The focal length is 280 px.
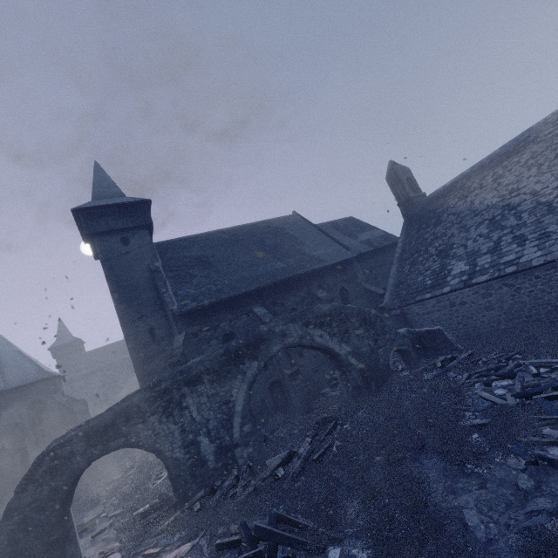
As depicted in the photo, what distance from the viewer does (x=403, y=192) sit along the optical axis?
21.4 metres

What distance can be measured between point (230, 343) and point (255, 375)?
1601 mm

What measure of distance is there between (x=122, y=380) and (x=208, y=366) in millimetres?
30298

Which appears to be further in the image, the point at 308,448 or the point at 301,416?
the point at 301,416

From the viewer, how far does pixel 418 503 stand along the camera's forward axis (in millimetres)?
5441

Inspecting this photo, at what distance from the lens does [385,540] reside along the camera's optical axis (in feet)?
17.2

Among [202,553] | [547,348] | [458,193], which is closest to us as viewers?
[202,553]

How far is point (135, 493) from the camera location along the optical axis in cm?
1284

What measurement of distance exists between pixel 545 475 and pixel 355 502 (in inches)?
151

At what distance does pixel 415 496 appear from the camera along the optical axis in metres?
5.65

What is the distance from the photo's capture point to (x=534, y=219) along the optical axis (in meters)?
12.3

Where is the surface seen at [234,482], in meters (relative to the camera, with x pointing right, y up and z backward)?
(-1.47, -6.80, -9.32)

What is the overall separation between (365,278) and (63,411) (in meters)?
23.0

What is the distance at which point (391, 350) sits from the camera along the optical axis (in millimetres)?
13445

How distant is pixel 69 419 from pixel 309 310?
18.6m

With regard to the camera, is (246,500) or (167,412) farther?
(167,412)

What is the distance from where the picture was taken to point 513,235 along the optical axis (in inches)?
503

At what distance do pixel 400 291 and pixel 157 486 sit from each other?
54.8 ft

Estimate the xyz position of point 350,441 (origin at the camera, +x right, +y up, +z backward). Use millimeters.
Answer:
(2262, -5113, -8773)

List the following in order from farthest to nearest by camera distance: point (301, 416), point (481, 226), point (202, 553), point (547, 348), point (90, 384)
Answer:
point (90, 384)
point (481, 226)
point (301, 416)
point (547, 348)
point (202, 553)

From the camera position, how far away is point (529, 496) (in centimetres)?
499

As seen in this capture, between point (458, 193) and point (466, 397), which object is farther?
point (458, 193)

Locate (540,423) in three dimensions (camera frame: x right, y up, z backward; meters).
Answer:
(6.01, -3.32, -6.42)
